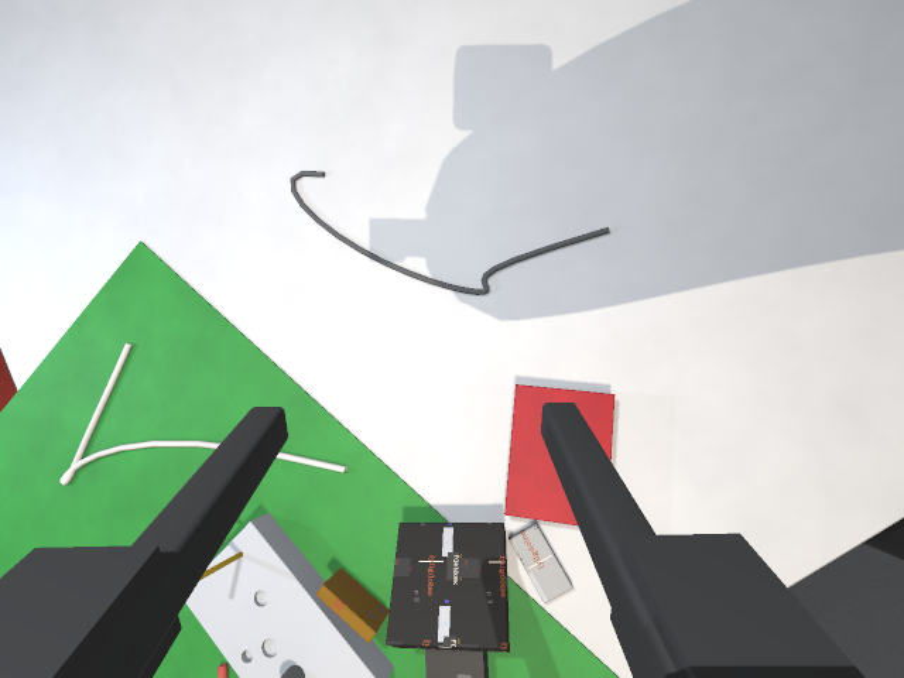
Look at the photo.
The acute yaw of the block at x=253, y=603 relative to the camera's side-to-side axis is 45 degrees.
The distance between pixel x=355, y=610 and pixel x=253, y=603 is 9 cm.
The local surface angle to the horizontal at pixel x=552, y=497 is 0 degrees.
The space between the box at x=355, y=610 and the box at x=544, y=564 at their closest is 12 cm.
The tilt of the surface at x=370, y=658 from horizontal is 89 degrees.
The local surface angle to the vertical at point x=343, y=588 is 0 degrees.
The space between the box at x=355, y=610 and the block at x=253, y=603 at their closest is 1 cm.
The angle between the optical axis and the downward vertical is 12 degrees.
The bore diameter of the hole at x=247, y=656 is 1 cm.
